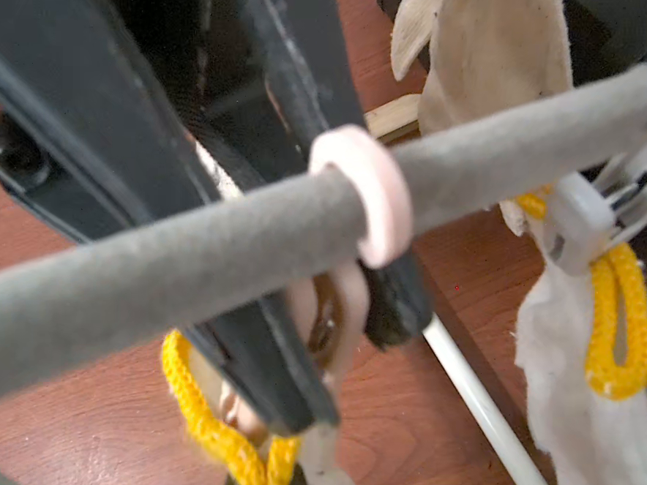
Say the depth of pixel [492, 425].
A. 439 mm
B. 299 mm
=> B. 299 mm
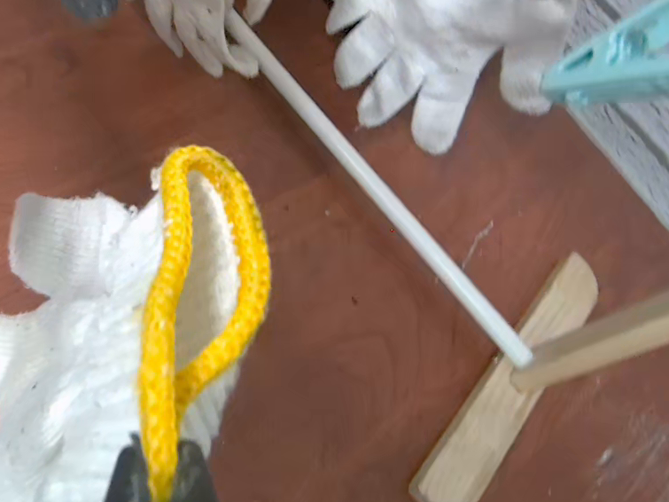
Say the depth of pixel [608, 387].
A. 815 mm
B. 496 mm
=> B. 496 mm
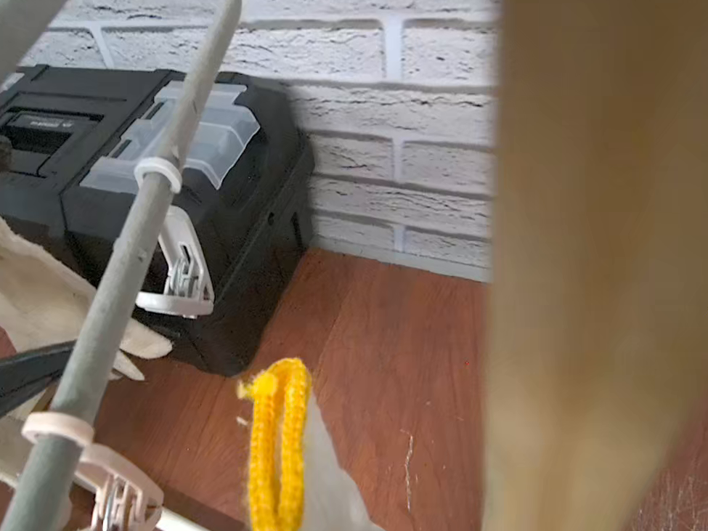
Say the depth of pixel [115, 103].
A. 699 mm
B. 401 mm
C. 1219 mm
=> B. 401 mm
